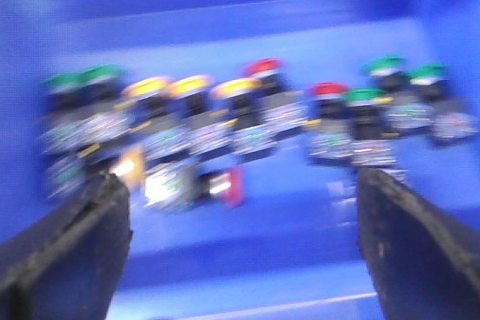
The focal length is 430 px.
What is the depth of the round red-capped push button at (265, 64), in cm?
43.0
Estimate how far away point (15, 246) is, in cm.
7.4
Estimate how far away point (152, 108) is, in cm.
40.5
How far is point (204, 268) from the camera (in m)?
0.373
